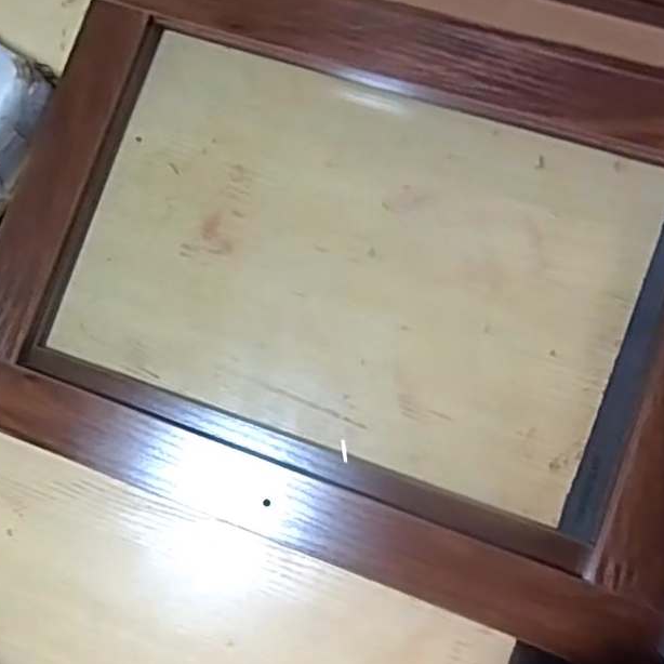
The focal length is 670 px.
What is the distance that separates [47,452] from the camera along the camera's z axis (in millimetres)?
436

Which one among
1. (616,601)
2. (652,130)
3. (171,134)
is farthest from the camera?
(171,134)

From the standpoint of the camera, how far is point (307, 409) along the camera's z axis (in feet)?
1.471

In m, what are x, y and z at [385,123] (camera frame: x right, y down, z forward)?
(0.035, -0.141, 0.476)

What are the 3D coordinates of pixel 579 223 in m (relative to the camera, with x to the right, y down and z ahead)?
(0.160, -0.070, 0.462)

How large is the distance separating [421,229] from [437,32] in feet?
0.409

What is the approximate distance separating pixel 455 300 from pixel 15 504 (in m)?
0.332

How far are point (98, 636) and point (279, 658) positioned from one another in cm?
12.4

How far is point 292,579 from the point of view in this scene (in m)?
0.434

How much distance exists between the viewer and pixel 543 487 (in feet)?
1.417

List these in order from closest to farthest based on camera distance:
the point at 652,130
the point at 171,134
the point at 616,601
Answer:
the point at 616,601, the point at 652,130, the point at 171,134

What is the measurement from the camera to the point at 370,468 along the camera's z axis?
43.0 cm

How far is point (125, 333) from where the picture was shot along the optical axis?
463mm

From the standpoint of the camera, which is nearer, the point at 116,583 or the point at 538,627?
the point at 538,627

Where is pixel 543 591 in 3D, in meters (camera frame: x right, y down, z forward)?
(0.122, 0.152, 0.396)

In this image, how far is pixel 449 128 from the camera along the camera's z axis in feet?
1.562

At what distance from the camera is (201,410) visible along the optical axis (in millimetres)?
442

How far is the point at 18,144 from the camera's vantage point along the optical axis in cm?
45.2

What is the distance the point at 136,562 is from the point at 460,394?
0.802 ft

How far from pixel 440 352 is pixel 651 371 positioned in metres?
0.124

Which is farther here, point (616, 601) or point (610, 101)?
point (610, 101)

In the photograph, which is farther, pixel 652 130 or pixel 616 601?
pixel 652 130

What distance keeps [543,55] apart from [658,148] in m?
0.092
